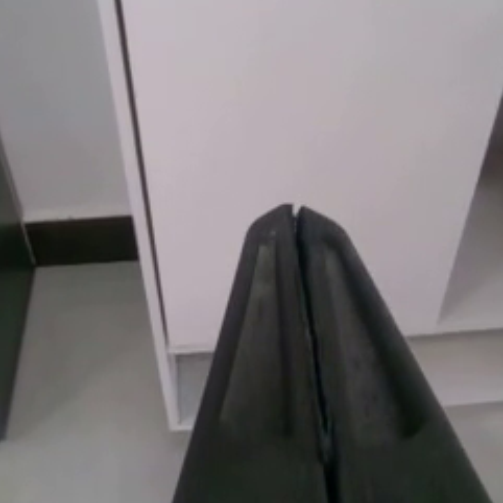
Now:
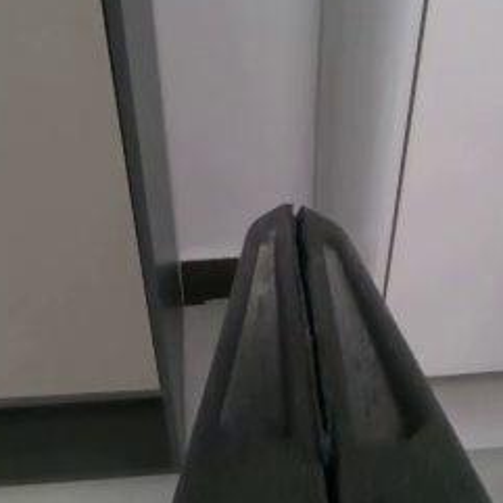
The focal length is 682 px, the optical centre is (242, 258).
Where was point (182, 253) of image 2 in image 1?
[25, 215]
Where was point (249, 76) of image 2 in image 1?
[62, 29]
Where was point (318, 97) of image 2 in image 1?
hidden
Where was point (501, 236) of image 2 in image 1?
hidden
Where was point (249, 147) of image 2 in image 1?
[75, 105]
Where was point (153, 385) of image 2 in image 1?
out of view
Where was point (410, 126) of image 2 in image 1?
[136, 93]
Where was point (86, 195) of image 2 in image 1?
out of view
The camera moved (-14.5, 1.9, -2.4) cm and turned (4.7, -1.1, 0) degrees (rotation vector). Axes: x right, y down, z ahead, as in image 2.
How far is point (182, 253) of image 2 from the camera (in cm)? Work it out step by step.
In image 1: (25, 215)
Lens distortion: small
Corrected for the turn = (25, 215) rotated by (-4.7, 1.1, 0) degrees = (40, 271)
Disparity in x = 40 - 182 = -142 px
Pixels from centre = 40 - 242 = -202 px
Depth = (focal length * move right - pixels from centre * move ahead) / disparity = (682 * (-14.5) - (-202) * (-2.4)) / (-142) = (-9889 - 484.8) / (-142) = -10373.8 / (-142) = 73.1 cm
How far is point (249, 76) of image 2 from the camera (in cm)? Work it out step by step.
In image 1: (62, 29)
Lens distortion: small
Corrected for the turn = (62, 29) rotated by (-4.7, 1.1, 0) degrees = (80, 91)
Disparity in x = 80 - 249 = -169 px
Pixels from centre = 80 - 242 = -162 px
Depth = (focal length * move right - pixels from centre * move ahead) / disparity = (682 * (-14.5) - (-162) * (-2.4)) / (-169) = (-9889 - 388.8) / (-169) = -10277.8 / (-169) = 60.8 cm
